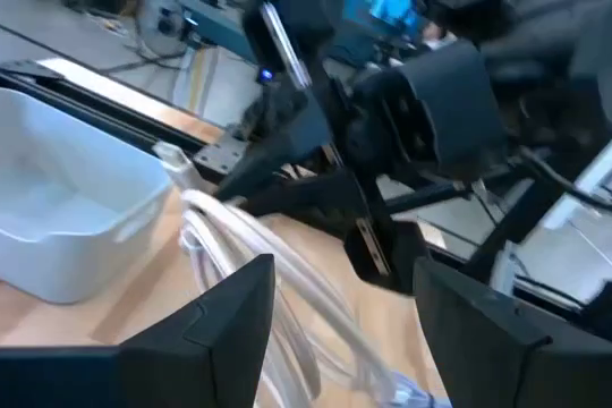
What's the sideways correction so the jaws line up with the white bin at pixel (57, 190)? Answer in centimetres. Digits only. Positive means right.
-27.5
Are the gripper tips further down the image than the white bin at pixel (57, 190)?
yes
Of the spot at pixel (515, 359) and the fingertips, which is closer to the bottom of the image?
the spot at pixel (515, 359)
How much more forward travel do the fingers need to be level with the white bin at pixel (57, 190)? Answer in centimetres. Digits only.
26.4
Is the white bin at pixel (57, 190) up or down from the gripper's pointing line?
down
